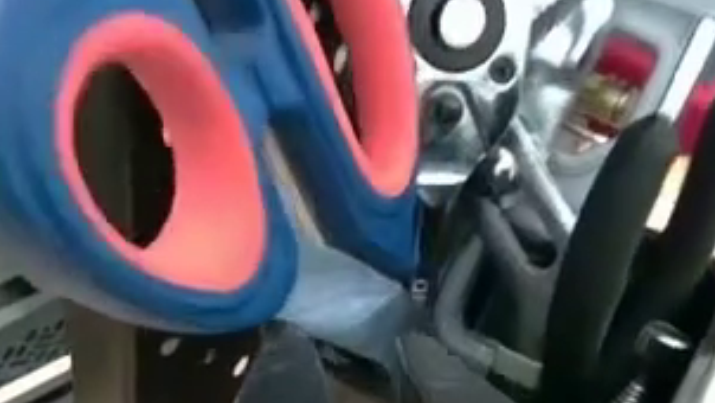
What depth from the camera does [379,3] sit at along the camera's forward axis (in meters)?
0.135

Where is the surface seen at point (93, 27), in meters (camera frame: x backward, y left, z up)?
(-0.093, 0.032, 0.021)

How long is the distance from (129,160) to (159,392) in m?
0.063

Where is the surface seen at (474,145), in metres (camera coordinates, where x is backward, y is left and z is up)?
(-0.170, -0.026, 0.012)

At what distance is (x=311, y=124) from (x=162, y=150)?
0.026 m

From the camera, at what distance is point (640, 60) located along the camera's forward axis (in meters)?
0.174

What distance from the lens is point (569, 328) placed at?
15.3 centimetres

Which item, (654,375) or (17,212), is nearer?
(17,212)

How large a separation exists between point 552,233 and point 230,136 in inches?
3.52

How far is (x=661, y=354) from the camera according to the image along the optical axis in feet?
0.529

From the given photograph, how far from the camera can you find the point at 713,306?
0.173 m

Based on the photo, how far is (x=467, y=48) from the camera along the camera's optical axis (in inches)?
6.27

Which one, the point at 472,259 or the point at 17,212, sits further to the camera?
the point at 472,259

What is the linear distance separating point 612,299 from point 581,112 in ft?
0.160

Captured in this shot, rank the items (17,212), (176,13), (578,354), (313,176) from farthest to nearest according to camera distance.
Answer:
(578,354) → (313,176) → (176,13) → (17,212)

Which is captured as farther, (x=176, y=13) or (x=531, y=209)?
(x=531, y=209)

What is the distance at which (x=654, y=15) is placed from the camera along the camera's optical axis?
173 mm

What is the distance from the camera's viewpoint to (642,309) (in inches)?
6.47

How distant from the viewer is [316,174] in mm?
129

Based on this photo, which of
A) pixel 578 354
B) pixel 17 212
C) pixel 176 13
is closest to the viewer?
pixel 17 212

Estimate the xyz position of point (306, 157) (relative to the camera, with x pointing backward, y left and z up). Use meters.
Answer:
(-0.127, 0.008, 0.007)

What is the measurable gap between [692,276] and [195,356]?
109 millimetres

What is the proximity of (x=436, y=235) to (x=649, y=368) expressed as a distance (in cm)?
5.5
